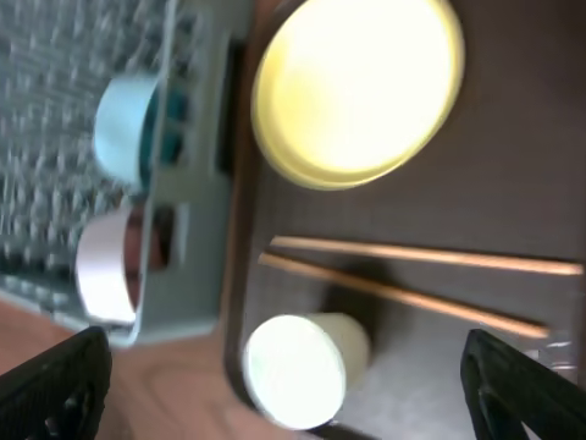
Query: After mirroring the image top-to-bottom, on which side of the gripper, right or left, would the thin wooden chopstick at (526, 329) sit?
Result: right
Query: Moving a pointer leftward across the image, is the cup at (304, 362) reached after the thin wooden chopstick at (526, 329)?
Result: yes
